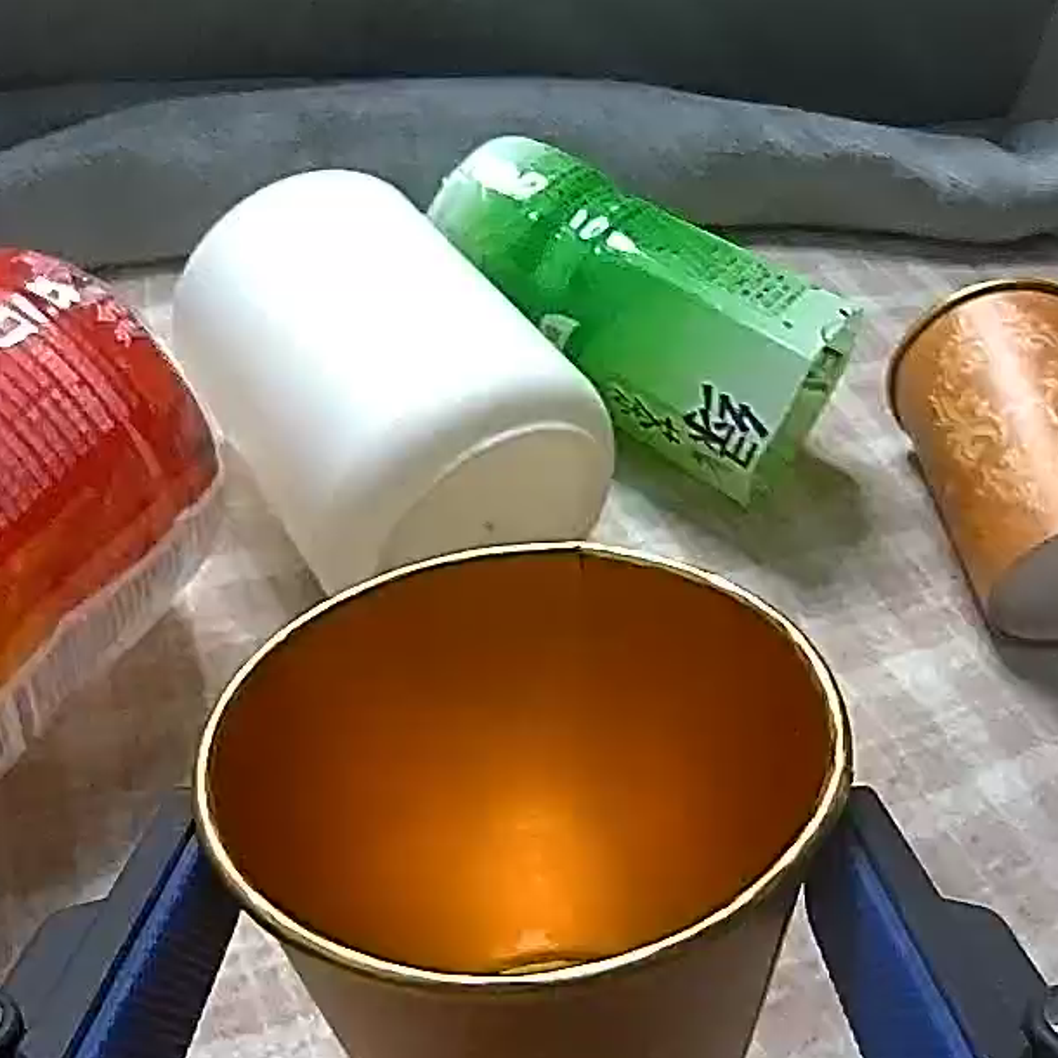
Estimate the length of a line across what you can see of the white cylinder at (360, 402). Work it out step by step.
Physical span ≈ 6.5 cm
Edges: (252, 474), (509, 304)
Span in pixels = √((509 - 252)² + (474 - 304)²) = 308 px
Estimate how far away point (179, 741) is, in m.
0.213
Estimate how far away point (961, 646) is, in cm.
26.4
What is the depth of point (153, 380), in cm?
18.5
